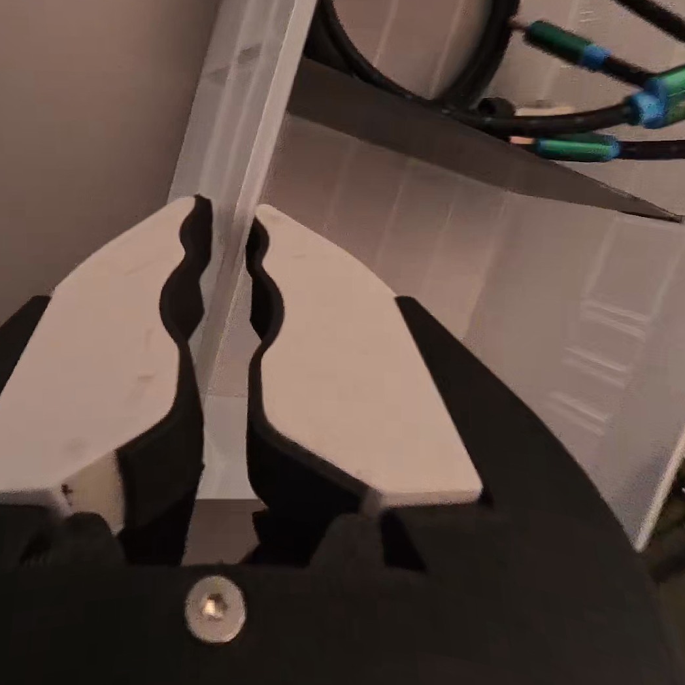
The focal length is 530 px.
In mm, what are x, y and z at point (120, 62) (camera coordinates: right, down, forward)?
(-83, -105, 168)

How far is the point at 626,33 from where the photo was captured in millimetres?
257

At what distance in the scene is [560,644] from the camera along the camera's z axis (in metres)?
0.063

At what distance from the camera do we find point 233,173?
0.129 meters

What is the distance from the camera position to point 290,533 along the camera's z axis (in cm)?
28.8

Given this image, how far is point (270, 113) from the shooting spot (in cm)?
11.6

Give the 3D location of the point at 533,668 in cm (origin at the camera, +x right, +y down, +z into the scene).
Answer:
(1.5, 2.7, 5.7)

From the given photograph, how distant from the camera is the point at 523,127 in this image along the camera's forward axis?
194 millimetres

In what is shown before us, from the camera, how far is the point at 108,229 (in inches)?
7.50

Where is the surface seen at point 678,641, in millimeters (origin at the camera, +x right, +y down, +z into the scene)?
(204, 183, 445)

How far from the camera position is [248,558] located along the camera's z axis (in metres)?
0.296

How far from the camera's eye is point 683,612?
1.473ft
